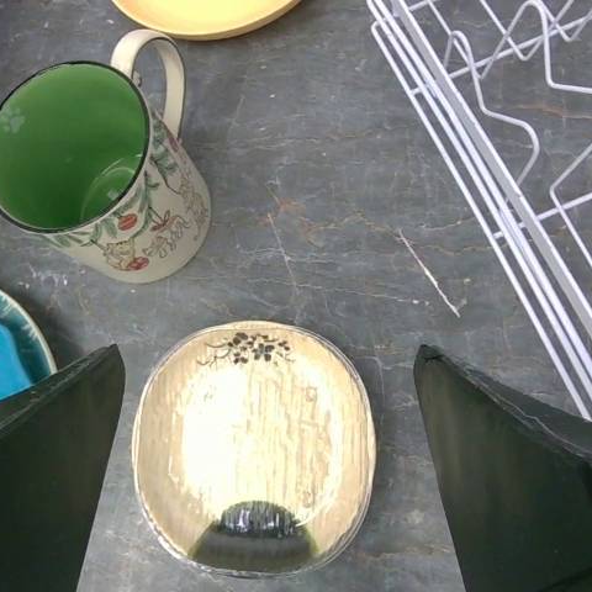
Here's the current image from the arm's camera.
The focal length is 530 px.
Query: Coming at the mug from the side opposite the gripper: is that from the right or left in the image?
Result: Left.
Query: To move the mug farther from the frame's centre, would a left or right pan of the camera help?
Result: Right.
